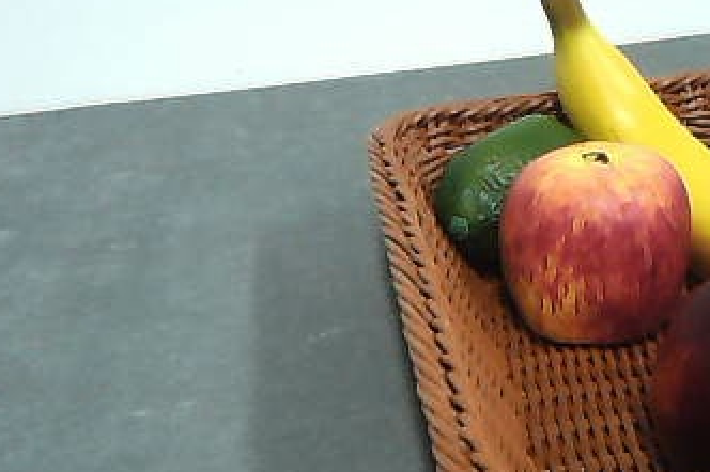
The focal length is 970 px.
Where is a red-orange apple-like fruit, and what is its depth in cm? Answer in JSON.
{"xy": [597, 210], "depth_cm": 32.6}
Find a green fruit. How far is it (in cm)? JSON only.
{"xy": [469, 199], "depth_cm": 39.0}
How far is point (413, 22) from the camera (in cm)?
69.4
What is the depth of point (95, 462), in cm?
34.2
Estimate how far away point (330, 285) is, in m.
0.440
